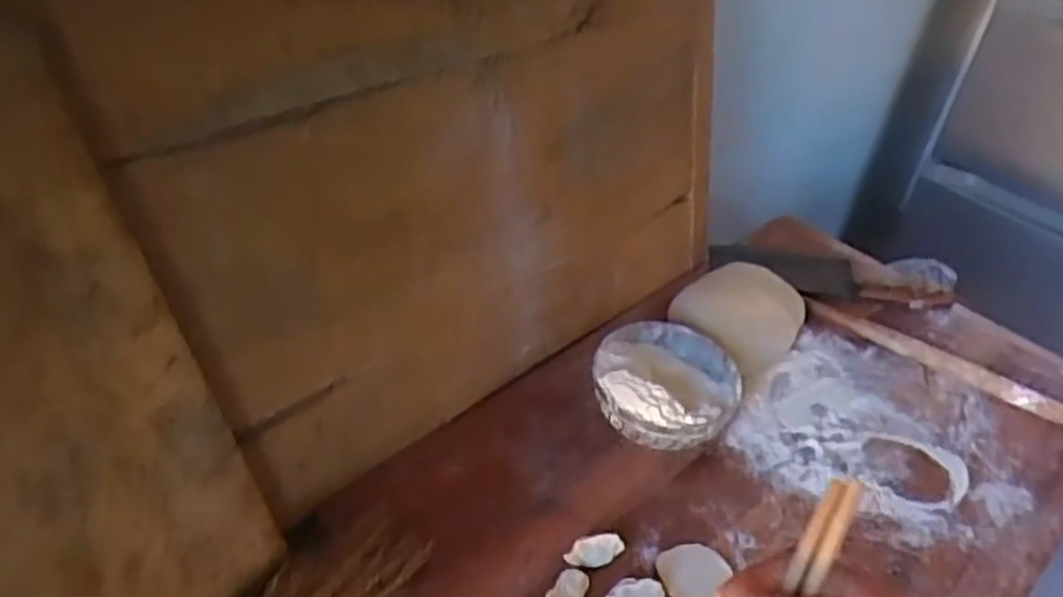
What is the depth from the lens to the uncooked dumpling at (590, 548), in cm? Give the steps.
Edges: (563, 557), (625, 546)
Real size parallel to the image plane ~ 5.5 cm
Size in pixels = sqrt((625 - 563)**2 + (557 - 546)**2) = 63 px
Focal length ~ 800 px
Distance = focal length * real size / size in pixels = 800 * 5.5 / 63 = 69.8 cm
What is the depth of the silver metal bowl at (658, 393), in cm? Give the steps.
Edges: (593, 385), (742, 385)
Real size parallel to the image plane ~ 15.0 cm
Size in pixels = 742 - 593 = 149 px
Distance = focal length * real size / size in pixels = 800 * 15.0 / 149 = 80.5 cm
